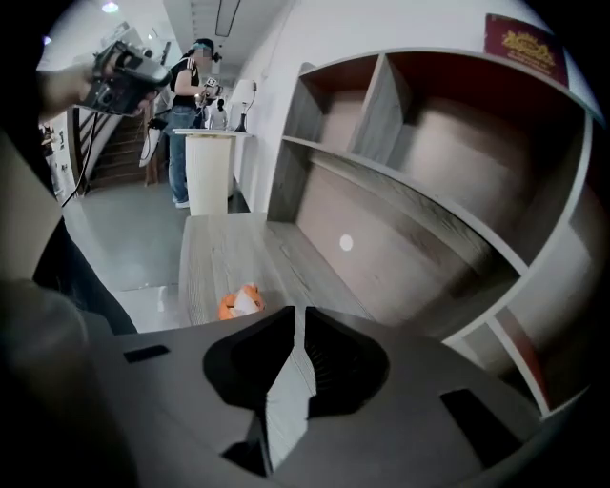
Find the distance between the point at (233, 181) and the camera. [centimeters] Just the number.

193.4

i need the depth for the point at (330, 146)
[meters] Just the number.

0.426

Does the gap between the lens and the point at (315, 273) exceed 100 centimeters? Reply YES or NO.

NO

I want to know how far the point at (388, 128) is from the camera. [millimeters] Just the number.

225

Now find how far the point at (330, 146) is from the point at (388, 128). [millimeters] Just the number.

234

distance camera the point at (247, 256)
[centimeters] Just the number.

42.5

